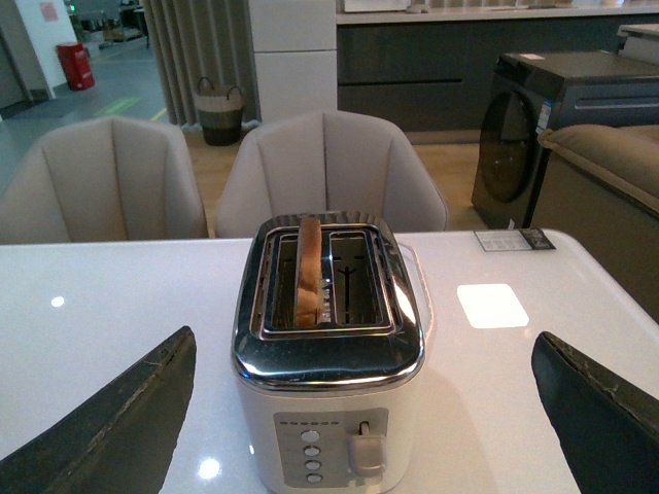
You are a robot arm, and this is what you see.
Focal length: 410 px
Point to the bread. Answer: x=308, y=271
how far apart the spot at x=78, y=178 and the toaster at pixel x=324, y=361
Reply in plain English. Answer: Straight line: 90.5 centimeters.
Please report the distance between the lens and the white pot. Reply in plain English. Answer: I'd need a view that shows the white pot, and this one doesn't.
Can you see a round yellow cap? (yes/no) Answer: No.
